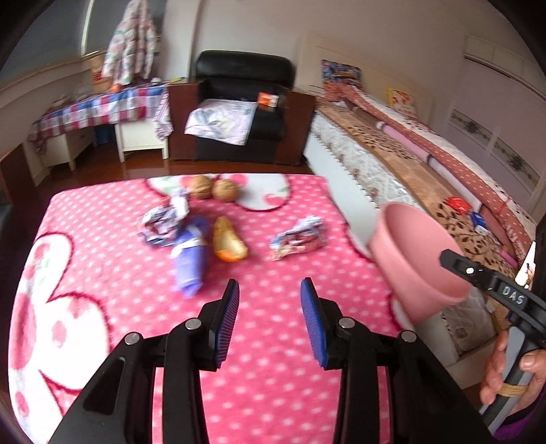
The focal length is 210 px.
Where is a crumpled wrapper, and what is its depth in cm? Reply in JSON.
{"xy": [297, 235], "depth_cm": 25.8}
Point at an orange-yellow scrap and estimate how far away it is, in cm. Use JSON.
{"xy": [228, 242], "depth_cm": 24.2}
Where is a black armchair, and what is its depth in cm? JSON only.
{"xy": [244, 66], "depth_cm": 128.3}
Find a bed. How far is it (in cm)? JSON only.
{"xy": [409, 170], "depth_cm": 60.7}
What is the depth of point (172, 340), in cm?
6.4
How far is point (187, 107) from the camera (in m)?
1.017
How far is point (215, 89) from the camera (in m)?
1.299
